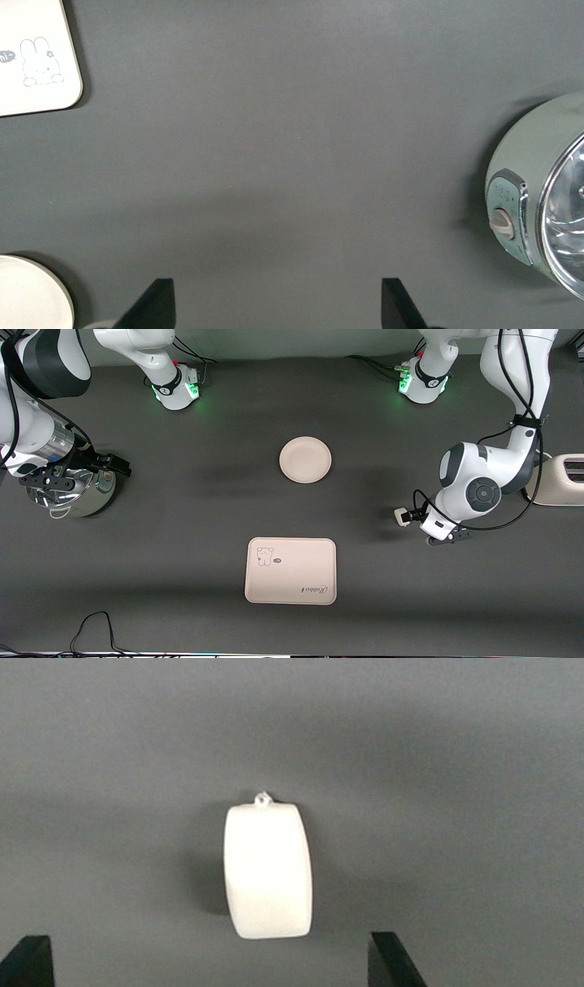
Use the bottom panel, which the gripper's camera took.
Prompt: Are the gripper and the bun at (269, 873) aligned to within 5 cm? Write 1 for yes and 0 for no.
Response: 1

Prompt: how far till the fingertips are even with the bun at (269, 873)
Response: The bun at (269, 873) is 67 mm ahead.

